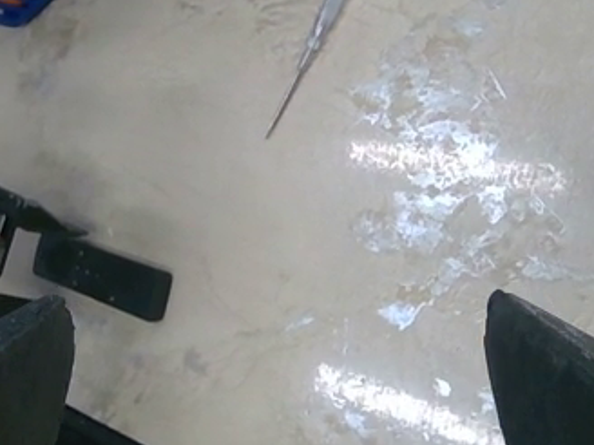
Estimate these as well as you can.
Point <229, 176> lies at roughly 49.8 centimetres from the camera.
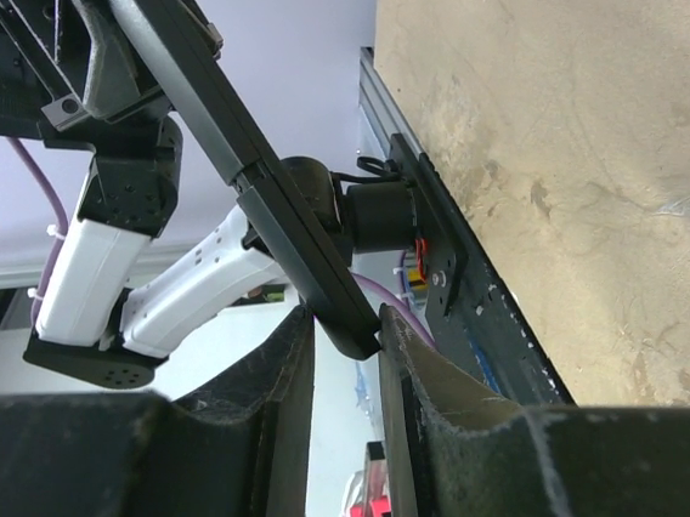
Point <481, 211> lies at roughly 32.3 centimetres from the camera.
